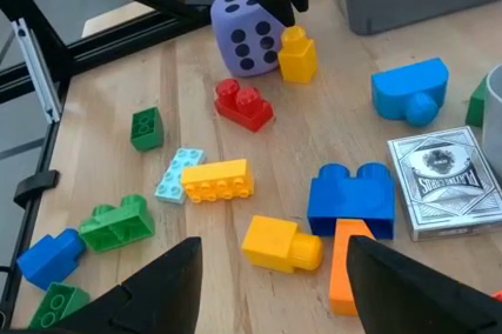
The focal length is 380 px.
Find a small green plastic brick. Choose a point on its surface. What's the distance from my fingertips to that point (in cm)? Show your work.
Where the fingertips would meet: at (273, 250), depth: about 10.9 cm
Small green plastic brick: at (115, 226), depth: about 35.6 cm
Forward = object depth - fingertip depth = 35.6 - 10.9 = 24.7 cm
Right of the fingertips: about -12.4 cm
Down from the fingertips: about 2.0 cm
Total distance = sqrt(forward^2 + right^2 + down^2) = sqrt(24.7^2 + (-12.4)^2 + 2.0^2) = 27.7 cm
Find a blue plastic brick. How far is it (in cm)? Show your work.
Pixel: (346, 196)
Opposite edges: (309, 200), (393, 200)
Span in pixels = 393 - 309 = 84 px
Real span: about 6.2 cm
Depth = focal length * real span / span in pixels = 380 * 6.2 / 84 = 28.0 cm
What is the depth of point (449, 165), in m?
0.297
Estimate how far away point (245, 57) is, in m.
0.443
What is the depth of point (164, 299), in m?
0.070
